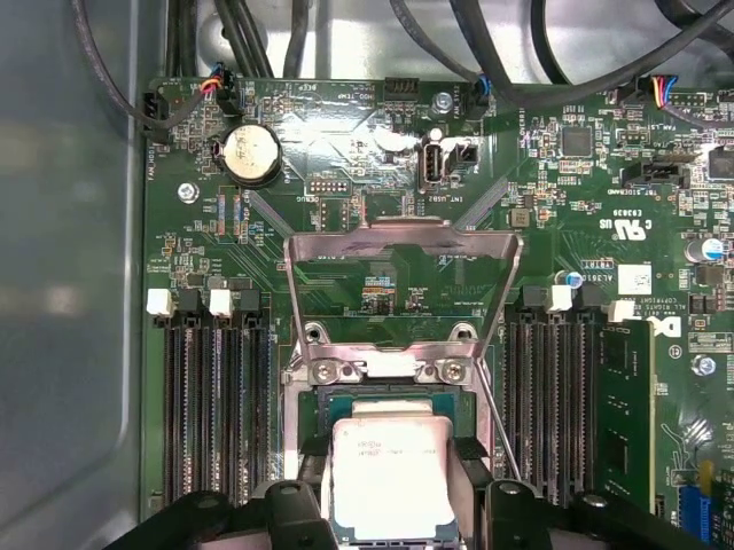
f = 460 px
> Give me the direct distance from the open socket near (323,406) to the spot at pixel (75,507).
0.080 meters
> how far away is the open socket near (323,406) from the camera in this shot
0.164 meters
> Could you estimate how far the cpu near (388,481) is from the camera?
0.152 meters
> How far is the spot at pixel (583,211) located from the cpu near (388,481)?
0.123 meters
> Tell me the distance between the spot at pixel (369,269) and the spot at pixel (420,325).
0.028 meters
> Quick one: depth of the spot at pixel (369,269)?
0.170 meters
